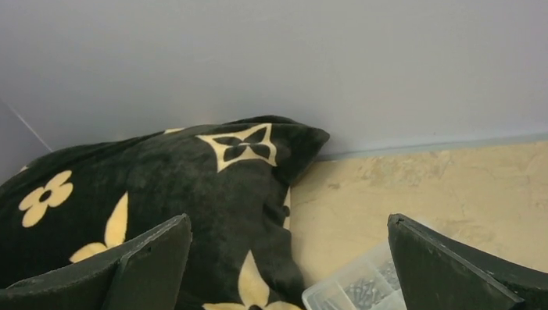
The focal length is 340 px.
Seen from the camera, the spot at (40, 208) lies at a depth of 592 millimetres.
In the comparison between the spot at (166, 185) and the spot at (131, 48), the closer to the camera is the spot at (166, 185).
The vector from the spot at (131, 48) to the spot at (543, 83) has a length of 716 millimetres.
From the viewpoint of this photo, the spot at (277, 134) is 611 millimetres away.
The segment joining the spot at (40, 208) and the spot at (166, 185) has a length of 257 millimetres.
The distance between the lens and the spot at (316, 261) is 513 millimetres.
